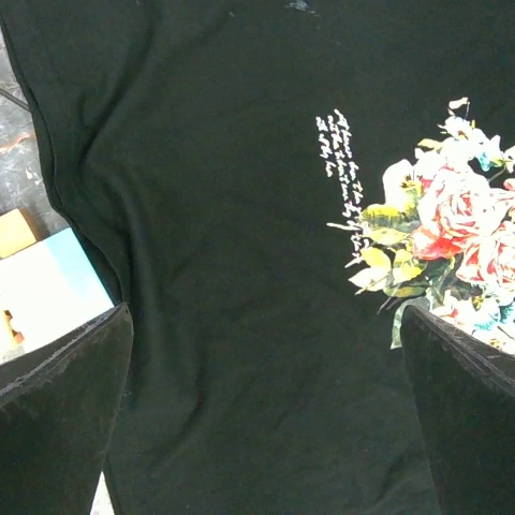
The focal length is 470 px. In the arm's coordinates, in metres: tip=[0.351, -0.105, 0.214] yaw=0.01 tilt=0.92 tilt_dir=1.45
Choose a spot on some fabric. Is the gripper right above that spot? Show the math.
Fabric: at (462, 145)
Going straight down, the gripper lands at: (223, 292)
Offset right in the image ≈ 0.195 m
Offset up in the image ≈ 0.117 m
Image right, in the arm's axes = (cos(yaw), sin(yaw)) = (cos(0.01), sin(0.01)) = (1.000, 0.010)
Image up, in the arm's axes = (-sin(yaw), cos(yaw)) = (-0.010, 1.000)
Move = offset right × image right + offset up × image up = 0.195 × (1.000, 0.010) + 0.117 × (-0.010, 1.000) = (0.194, 0.119) m
New position = tip + move = (0.351, -0.105) + (0.194, 0.119) = (0.545, 0.014) m
Length of the move = √(0.194² + 0.119²) = 0.228 m
Lined up (within 0.02 m)? 0.228 ≥ 0.02, so no
